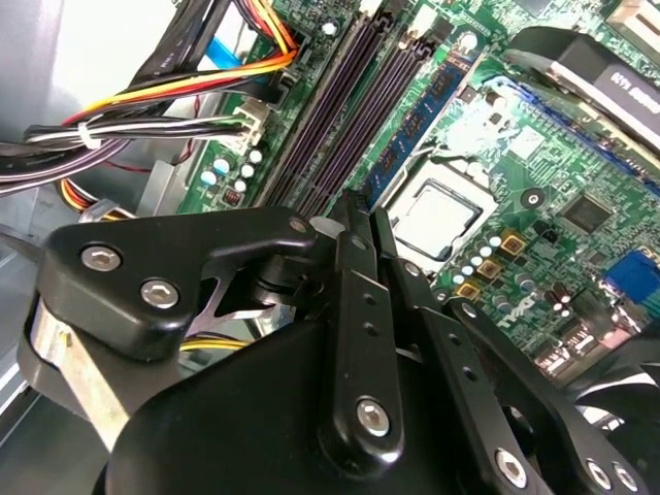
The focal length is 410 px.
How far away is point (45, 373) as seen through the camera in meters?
0.080

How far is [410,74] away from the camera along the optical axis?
179 mm

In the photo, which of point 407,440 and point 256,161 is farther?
point 256,161

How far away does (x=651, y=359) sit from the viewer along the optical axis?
17.9cm

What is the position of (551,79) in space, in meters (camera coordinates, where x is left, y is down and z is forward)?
(-0.072, -0.053, 0.131)

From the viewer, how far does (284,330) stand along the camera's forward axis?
3.36 inches

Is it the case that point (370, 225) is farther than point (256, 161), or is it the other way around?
point (256, 161)

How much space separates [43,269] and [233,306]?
1.83 inches

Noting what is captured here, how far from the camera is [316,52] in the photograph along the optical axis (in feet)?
0.581

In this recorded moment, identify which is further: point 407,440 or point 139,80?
point 139,80

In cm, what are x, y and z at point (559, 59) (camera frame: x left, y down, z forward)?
(-6.6, -5.3, 11.6)

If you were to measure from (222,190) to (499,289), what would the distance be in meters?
0.167

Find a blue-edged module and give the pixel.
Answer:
(422, 118)

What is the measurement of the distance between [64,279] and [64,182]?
0.472ft

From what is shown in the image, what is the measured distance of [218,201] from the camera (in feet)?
0.720

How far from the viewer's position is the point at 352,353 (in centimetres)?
7.6

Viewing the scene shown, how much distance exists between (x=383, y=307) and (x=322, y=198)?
0.403ft

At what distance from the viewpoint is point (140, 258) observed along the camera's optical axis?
0.079 metres
